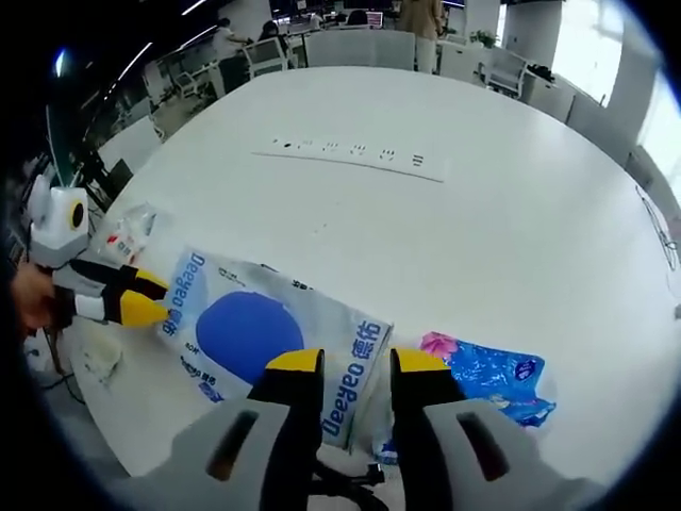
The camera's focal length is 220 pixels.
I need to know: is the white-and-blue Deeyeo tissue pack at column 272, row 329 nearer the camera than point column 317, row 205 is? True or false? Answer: true
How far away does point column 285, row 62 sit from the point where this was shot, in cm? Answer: Maybe 184.4 centimetres.
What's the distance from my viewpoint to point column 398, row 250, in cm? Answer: 20.6 centimetres or so.
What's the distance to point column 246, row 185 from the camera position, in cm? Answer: Roughly 27.1 centimetres.
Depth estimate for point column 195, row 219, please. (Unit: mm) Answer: Maybe 246 millimetres.
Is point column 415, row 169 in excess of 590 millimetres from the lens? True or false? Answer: false
